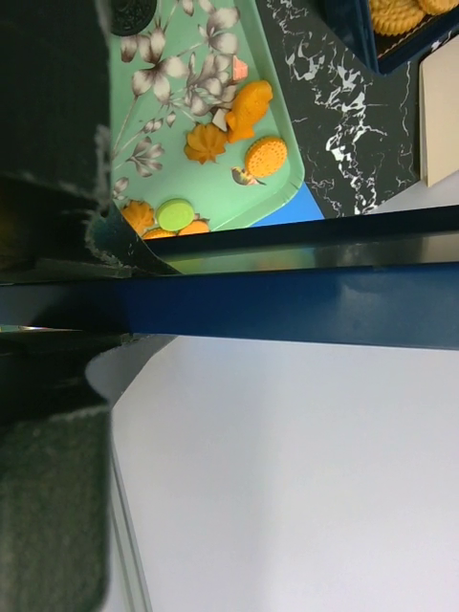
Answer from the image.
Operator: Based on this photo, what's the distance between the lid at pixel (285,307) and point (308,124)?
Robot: 16.3 inches
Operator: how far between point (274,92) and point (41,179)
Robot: 14.4 inches
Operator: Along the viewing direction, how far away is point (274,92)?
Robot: 13.4 inches
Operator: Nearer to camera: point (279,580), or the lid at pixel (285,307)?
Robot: The lid at pixel (285,307)
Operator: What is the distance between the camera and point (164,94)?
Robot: 12.5 inches
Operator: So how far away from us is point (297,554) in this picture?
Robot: 21.0 inches
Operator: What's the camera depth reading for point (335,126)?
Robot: 17.2 inches
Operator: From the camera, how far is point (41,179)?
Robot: 1.2 inches
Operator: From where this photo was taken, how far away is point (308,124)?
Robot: 16.5 inches
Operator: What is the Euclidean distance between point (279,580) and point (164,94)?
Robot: 24.8 inches
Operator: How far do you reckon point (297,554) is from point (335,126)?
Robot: 22.7 inches
